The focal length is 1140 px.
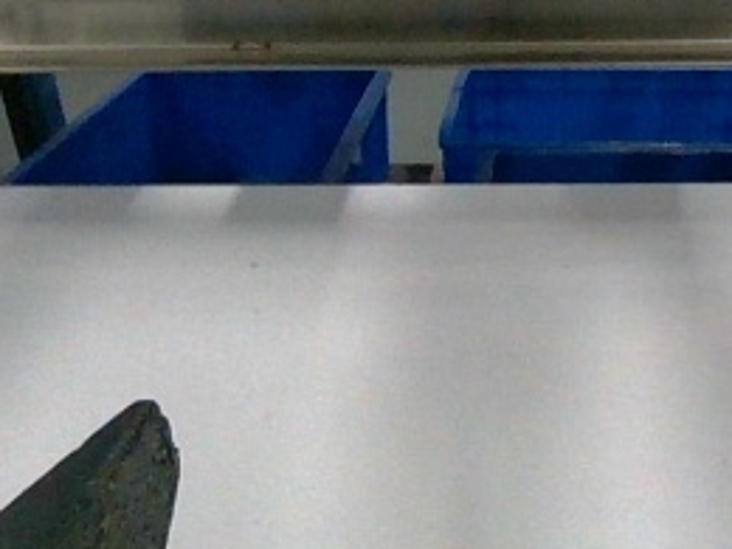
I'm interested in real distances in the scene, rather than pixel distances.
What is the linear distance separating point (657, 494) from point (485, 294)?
0.437 ft

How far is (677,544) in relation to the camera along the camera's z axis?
364 mm

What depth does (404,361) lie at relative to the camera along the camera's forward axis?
1.502ft

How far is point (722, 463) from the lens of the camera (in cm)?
39.2

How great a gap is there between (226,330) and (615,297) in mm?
162

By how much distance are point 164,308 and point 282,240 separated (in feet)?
0.21

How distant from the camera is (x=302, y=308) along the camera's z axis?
1.620ft

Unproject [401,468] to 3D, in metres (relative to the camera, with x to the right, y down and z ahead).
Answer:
(0.013, 0.068, 0.408)

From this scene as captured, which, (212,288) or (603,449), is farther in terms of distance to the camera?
(212,288)

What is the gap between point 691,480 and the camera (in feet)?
1.27

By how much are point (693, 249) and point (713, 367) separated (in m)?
0.08

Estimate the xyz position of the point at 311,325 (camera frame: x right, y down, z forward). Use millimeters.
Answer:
(-21, 20, 482)

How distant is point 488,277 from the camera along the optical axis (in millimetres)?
499

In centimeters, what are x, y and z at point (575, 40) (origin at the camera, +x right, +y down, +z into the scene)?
(8.8, -9.9, 47.3)

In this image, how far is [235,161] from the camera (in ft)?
5.40

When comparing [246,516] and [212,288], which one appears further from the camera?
[212,288]

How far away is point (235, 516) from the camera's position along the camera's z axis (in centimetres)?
39.8

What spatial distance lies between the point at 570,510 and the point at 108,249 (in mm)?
260

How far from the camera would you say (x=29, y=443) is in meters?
0.44

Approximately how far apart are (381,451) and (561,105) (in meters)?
1.18
